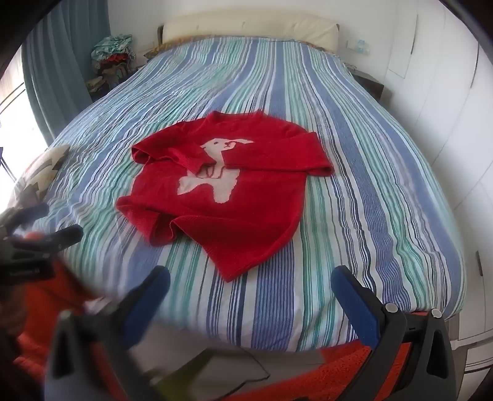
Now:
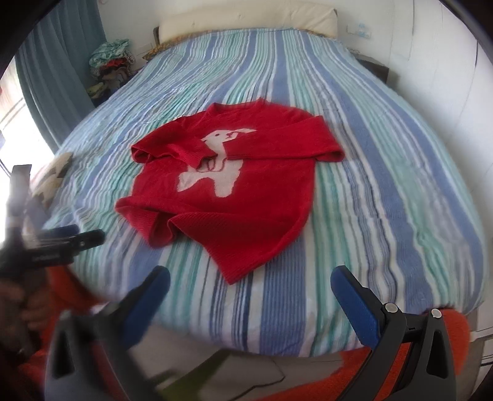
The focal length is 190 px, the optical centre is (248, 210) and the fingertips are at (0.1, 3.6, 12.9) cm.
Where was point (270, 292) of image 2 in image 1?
[262, 291]
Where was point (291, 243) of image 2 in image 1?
[282, 248]
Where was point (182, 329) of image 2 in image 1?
[180, 324]
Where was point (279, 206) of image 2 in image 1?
[271, 214]
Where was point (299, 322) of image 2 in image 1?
[287, 319]
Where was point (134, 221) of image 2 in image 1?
[135, 220]
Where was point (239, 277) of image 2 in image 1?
[235, 276]
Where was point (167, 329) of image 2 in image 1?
[164, 325]
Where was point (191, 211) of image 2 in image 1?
[191, 214]
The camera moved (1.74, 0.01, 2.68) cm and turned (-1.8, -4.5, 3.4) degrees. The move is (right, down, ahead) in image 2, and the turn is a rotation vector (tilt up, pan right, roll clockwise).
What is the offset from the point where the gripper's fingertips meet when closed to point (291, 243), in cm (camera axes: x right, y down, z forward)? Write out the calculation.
Match in image 1: (282, 248)
Lens distortion: small
Corrected for the turn = (282, 248) rotated by (1.8, 4.5, -3.4) degrees = (299, 240)
Shift in x = 299 - 291 = 8 px, too small to triangulate
Depth by eye: about 24.7 cm
Right of the camera: about 5.8 cm
Down from the camera: about 4.5 cm
From the fingertips = (right, down, depth) - fingertips = (5.8, 4.5, 24.7) - (0.1, 3.6, 12.9) = (5.7, 0.9, 11.8) cm
Is that point where the fingertips would close? no
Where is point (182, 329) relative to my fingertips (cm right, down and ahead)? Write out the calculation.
Match in image 1: (180, 324)
Lens distortion: too large to triangulate
Depth by eye: about 19.5 cm
Right of the camera: about -8.5 cm
Down from the camera: about 15.2 cm
From the fingertips = (right, down, depth) - fingertips = (-8.5, 15.2, 19.5) - (0.1, 3.6, 12.9) = (-8.6, 11.6, 6.6) cm
Is that point where the fingertips would close? no
